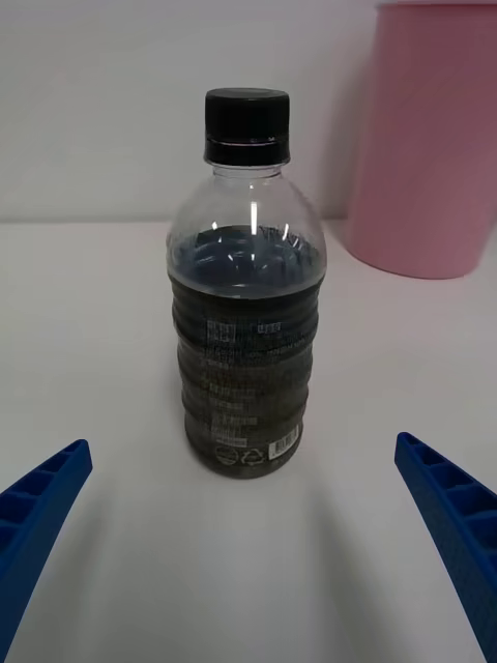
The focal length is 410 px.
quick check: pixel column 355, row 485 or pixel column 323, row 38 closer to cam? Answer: pixel column 355, row 485
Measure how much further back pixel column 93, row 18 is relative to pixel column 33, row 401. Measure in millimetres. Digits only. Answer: 139
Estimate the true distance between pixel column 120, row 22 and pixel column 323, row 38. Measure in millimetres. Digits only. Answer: 208
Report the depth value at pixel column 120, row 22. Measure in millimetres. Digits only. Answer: 405
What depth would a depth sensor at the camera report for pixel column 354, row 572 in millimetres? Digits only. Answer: 178
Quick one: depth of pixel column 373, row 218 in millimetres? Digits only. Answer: 411
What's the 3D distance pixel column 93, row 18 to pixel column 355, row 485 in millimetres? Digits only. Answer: 485
